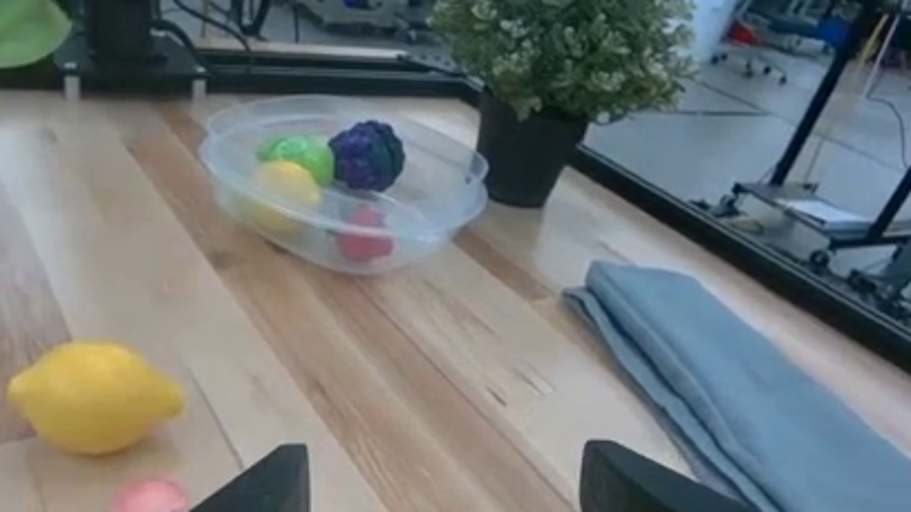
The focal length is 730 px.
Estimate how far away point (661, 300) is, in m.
0.437
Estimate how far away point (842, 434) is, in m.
0.371
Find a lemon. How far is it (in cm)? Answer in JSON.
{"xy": [95, 396], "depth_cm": 26.2}
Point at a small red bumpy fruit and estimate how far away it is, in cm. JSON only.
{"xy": [363, 249], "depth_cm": 42.3}
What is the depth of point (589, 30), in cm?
47.0
